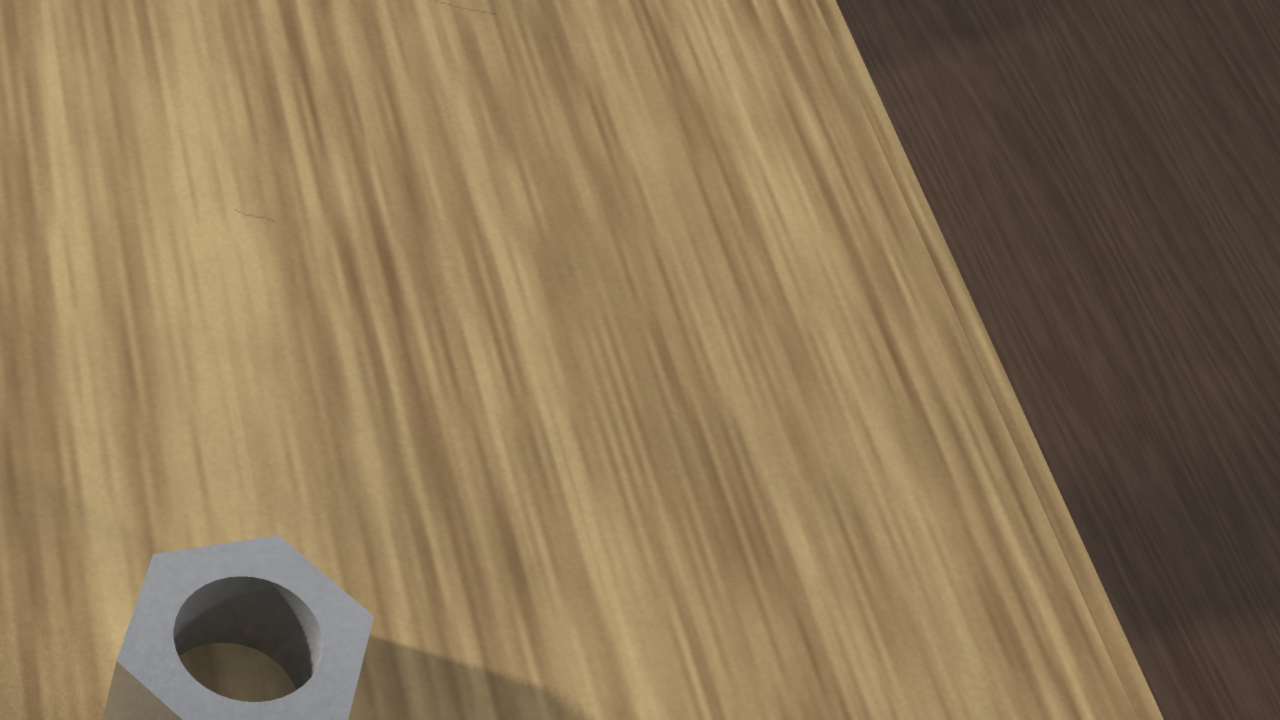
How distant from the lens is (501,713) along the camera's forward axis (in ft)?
0.880

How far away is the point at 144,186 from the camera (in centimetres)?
30.6

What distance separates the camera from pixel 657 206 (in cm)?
33.5

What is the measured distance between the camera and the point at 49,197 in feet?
0.983

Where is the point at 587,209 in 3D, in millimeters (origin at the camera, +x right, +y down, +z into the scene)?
(-8, -22, 330)

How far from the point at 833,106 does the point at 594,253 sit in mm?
60

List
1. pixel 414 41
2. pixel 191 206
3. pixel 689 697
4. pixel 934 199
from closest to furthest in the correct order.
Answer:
pixel 689 697
pixel 191 206
pixel 414 41
pixel 934 199

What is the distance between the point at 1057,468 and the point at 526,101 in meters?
1.280

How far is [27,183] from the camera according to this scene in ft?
0.984

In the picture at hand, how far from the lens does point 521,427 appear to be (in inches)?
11.75

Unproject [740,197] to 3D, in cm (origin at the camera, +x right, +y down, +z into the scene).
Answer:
(1.5, -2.5, 34.2)

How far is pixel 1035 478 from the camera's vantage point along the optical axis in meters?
0.321

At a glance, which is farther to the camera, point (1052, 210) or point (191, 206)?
point (1052, 210)

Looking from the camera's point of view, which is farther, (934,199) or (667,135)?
(934,199)

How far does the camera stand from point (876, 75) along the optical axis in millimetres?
1810

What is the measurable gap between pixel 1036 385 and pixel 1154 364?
113mm

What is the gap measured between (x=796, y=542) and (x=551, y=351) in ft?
0.140
